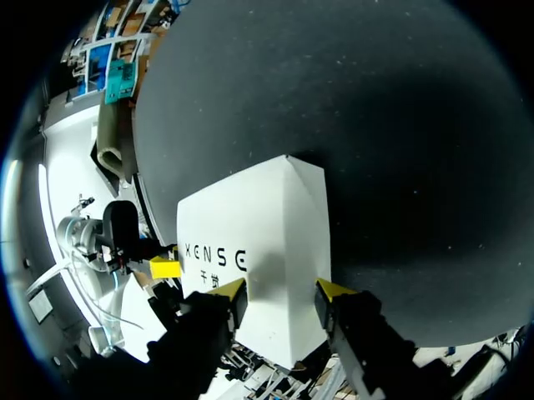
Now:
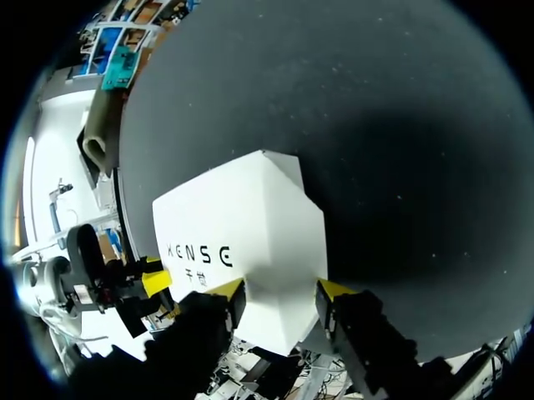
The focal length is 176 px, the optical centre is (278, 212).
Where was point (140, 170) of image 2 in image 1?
[160, 174]
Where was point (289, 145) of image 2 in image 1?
[303, 144]
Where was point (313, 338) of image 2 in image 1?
hidden
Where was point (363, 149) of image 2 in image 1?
[377, 146]
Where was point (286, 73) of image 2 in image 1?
[290, 70]
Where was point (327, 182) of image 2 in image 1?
[344, 180]
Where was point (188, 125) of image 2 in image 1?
[201, 129]
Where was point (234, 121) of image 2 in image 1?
[245, 123]
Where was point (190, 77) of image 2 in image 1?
[193, 81]
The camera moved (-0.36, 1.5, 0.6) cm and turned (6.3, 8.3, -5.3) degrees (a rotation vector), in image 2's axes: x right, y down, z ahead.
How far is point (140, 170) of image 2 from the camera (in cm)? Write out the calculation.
In image 1: (160, 174)
Lens distortion: too large to triangulate
Depth by eye: about 31.7 cm
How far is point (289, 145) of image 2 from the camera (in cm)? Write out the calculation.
In image 1: (303, 144)
Lens distortion: small
Without the rotation = (303, 144) rotated by (-6.3, -8.3, 5.3) degrees = (282, 167)
Shift in y = 167 - 145 = 22 px
Pixels from centre = 167 - 212 = -45 px
Depth = (focal length * move down - pixels from centre * move ahead) / shift = (176 * 1.5 - (-45) * 0.6) / 22 = (264 - (-27)) / 22 = 291 / 22 = 13.2 cm
